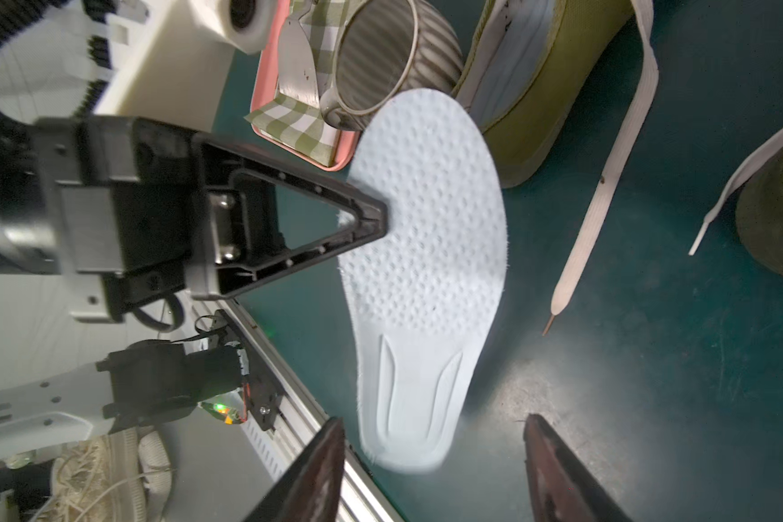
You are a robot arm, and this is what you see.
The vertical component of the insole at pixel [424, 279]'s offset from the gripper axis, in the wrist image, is 1.2 cm up.
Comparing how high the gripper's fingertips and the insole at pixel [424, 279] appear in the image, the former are lower.
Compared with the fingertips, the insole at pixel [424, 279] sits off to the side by 0.1 cm to the left.
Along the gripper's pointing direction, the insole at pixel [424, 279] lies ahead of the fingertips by 7.5 cm.
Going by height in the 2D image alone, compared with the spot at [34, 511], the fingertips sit higher.
